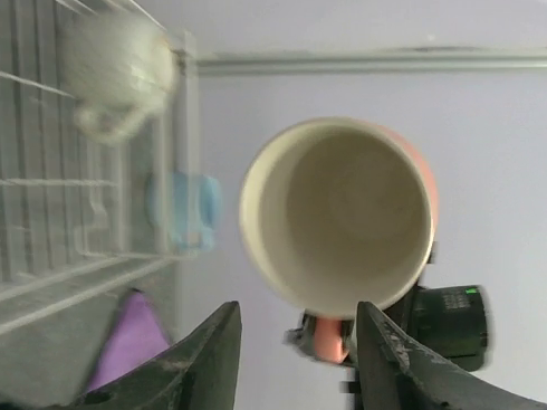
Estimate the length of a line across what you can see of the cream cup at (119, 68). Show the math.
Actual size ≈ 11.7 cm
Edges: (110, 11), (131, 138)
Size in the image = √((131 − 110)² + (138 − 11)²) = 129 px
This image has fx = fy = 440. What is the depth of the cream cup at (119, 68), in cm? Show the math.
Distance = focal length × actual size / size in the image = 440 × 11.7 / 129 = 39.9 cm
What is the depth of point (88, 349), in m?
0.540
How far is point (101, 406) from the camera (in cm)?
6.5
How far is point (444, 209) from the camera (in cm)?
81.0
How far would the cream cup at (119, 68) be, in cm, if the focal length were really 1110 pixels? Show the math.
Distance = focal length × actual size / size in the image = 1110 × 11.7 / 129 = 100.7 cm
